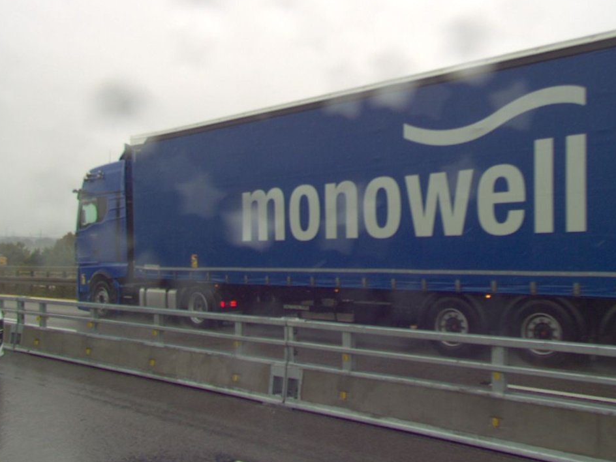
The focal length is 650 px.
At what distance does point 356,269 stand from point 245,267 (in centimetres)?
261

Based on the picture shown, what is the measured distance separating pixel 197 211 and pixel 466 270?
599 centimetres

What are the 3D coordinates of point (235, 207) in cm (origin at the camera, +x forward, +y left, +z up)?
(1179, 130, 40)

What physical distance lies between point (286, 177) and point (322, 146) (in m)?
0.92

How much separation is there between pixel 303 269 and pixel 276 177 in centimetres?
164

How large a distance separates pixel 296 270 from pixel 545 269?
4.31 metres

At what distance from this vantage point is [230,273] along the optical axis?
39.8 ft

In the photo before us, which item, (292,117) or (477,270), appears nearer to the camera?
(477,270)

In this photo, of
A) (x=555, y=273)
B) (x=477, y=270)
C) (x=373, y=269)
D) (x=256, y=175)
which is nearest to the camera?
(x=555, y=273)

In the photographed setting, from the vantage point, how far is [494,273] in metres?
8.66

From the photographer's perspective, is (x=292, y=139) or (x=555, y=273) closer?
(x=555, y=273)

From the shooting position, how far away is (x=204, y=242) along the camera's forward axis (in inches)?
499

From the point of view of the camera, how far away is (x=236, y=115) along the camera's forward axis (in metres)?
12.1

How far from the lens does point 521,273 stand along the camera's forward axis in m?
8.36

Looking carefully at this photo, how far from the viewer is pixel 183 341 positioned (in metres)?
11.6

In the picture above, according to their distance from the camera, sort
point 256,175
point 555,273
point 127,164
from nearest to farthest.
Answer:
point 555,273 → point 256,175 → point 127,164

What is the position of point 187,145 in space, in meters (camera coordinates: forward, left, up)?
(13.07, 2.41, 1.66)

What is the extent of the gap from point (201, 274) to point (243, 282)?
140 centimetres

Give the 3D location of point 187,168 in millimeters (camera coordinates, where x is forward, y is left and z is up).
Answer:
(13068, 2412, 1227)

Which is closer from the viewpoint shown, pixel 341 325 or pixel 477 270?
pixel 341 325

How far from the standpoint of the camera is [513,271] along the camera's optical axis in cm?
843

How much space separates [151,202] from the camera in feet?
46.0

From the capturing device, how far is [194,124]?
1294 cm
